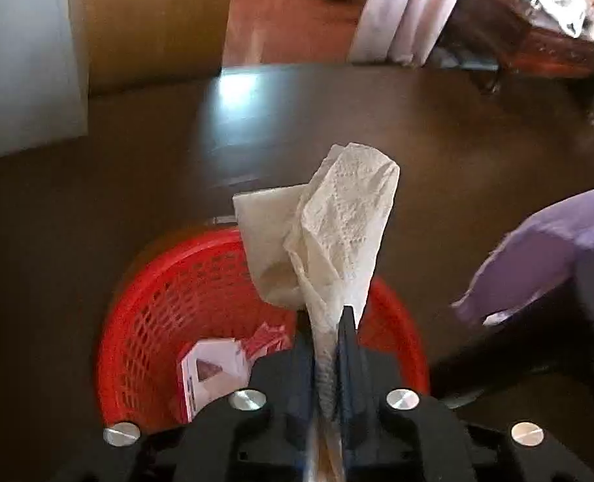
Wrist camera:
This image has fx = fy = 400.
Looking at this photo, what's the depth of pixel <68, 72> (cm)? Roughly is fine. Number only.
88
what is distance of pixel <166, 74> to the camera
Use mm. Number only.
1396
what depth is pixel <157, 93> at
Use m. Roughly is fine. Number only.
1.25
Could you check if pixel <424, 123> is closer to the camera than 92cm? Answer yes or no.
No.
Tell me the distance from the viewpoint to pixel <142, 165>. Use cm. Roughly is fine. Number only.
106
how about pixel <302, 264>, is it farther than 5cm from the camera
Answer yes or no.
Yes.
